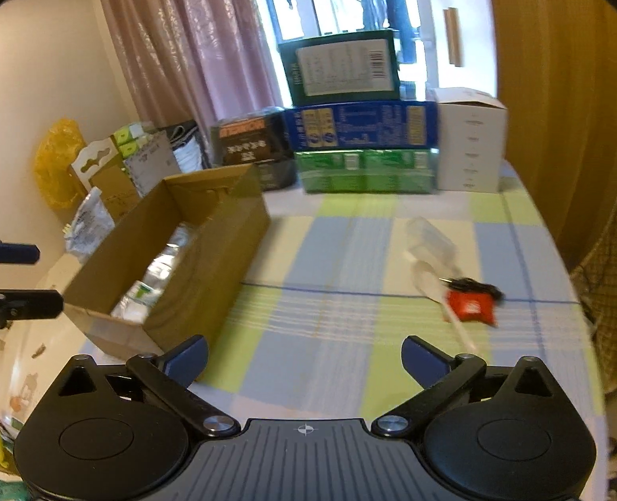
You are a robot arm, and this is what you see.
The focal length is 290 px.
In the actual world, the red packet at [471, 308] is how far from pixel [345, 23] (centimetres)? Close to 195.1 cm.
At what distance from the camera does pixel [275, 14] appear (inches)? 49.4 in, roughly.
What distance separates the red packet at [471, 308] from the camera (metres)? 0.324 m or so.
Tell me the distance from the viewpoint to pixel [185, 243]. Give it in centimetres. Approximately 47.8 cm.
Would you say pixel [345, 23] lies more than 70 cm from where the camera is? Yes.
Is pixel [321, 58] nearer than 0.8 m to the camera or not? Yes.
